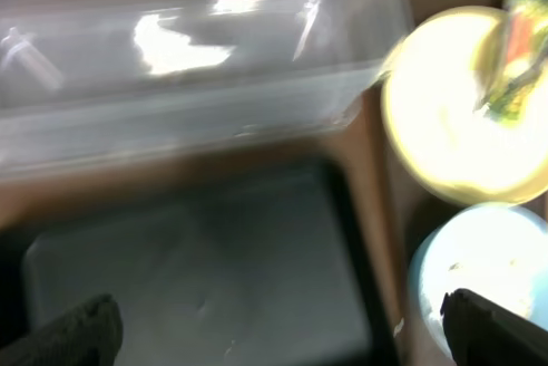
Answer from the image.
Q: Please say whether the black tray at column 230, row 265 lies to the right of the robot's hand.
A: No
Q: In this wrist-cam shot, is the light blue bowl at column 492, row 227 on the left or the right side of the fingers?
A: right
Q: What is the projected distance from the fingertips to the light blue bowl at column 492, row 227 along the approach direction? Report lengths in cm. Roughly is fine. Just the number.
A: 18
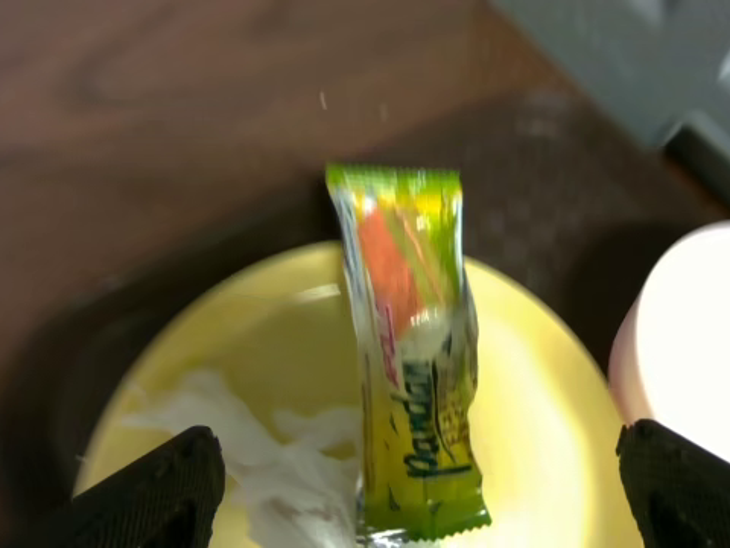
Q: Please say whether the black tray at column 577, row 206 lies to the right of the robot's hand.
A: Yes
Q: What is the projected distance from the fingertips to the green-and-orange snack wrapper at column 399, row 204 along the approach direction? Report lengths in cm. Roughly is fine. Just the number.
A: 11
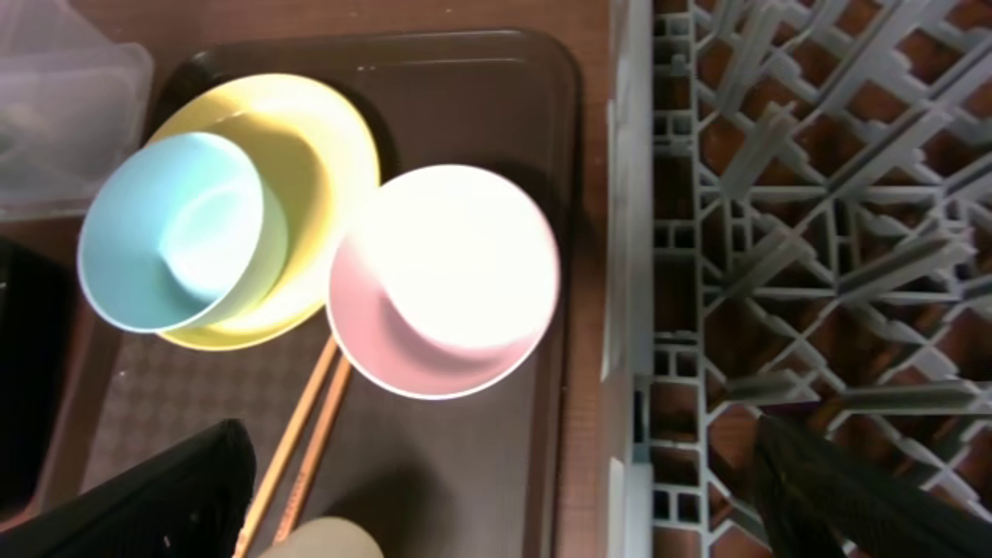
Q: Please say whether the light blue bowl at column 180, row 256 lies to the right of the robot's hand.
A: No
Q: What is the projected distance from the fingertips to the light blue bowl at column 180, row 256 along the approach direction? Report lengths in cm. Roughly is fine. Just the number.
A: 23
